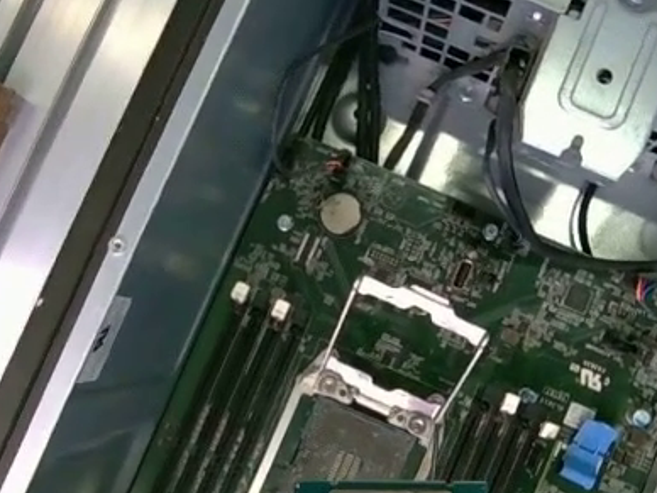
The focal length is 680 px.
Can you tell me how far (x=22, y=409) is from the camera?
177 mm

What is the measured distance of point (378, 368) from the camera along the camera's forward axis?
0.322 m

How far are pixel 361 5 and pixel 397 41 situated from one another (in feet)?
0.082

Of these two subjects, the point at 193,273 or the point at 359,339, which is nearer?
the point at 193,273

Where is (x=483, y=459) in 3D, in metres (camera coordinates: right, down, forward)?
(0.073, 0.101, 0.308)

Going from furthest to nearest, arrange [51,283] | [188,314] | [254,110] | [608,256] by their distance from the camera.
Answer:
[608,256]
[188,314]
[254,110]
[51,283]

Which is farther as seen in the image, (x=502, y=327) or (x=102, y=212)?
(x=502, y=327)

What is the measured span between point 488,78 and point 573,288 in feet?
0.370

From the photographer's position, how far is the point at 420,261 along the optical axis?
0.329 metres

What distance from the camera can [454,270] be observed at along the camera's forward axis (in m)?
0.327

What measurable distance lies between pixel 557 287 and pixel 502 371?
5.0 centimetres

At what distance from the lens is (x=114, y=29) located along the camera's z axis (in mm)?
376

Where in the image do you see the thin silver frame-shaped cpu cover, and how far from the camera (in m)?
[402, 337], 0.323 m

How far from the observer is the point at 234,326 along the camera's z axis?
325 millimetres

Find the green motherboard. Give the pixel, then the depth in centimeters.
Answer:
(625,375), 31.6 centimeters

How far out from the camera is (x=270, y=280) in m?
0.331

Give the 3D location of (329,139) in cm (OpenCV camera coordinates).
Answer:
(0.1, -5.5, 35.8)

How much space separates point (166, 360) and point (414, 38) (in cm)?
19.3

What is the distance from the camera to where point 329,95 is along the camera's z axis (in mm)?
356
